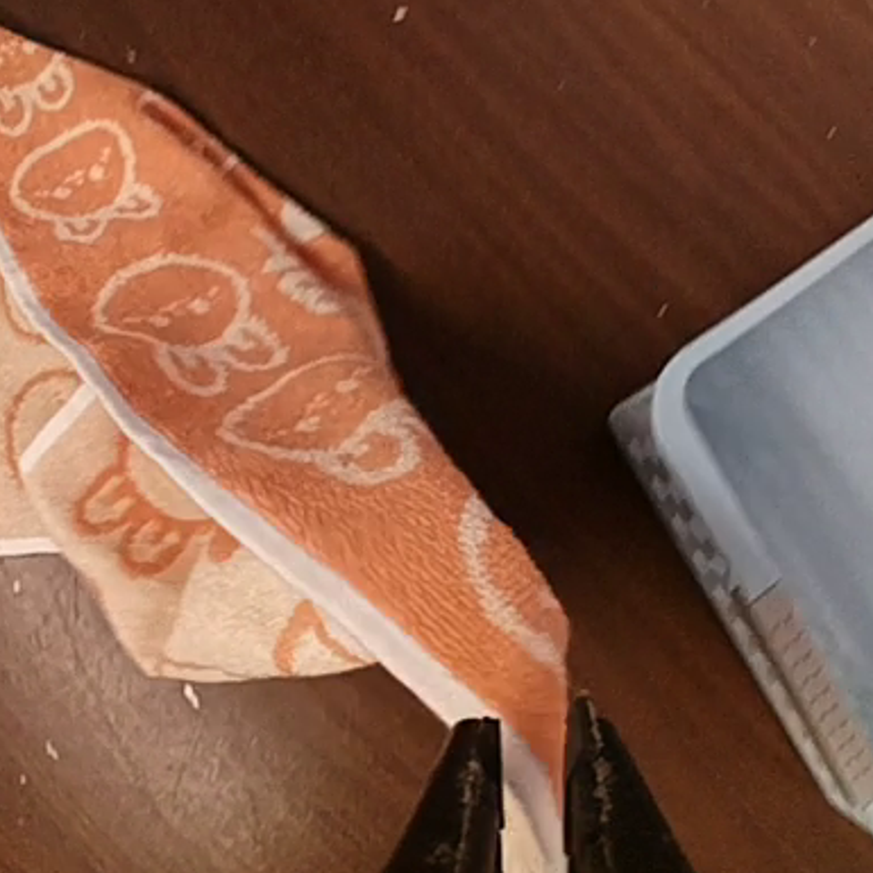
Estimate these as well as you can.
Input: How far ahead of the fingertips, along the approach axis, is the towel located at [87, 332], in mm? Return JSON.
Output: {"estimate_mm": 150}
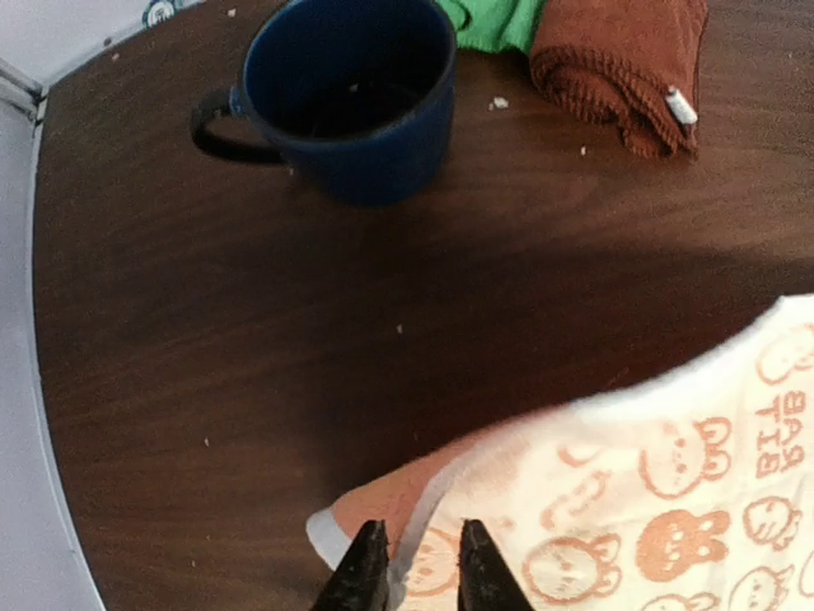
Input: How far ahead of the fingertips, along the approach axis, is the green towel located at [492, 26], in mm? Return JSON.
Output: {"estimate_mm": 198}
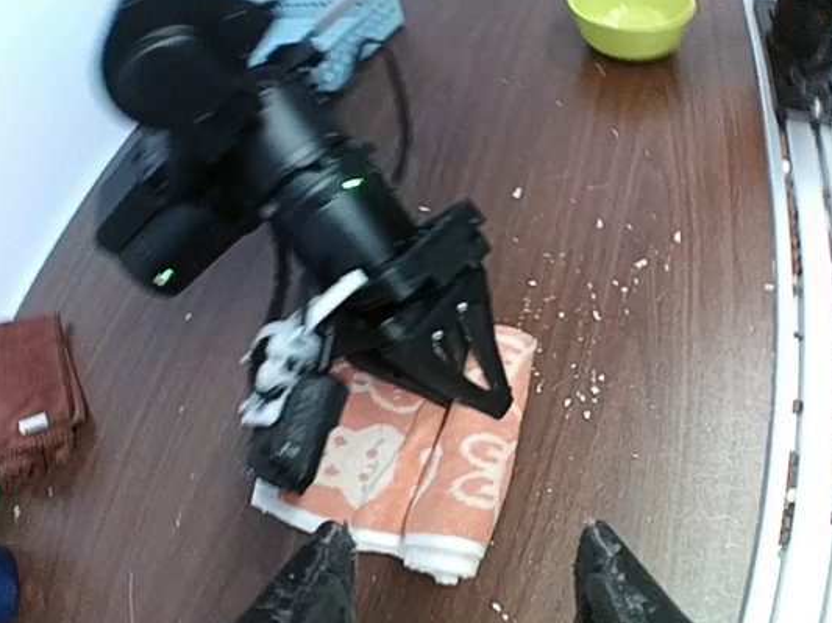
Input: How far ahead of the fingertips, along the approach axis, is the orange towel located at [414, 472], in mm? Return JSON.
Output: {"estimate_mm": 133}
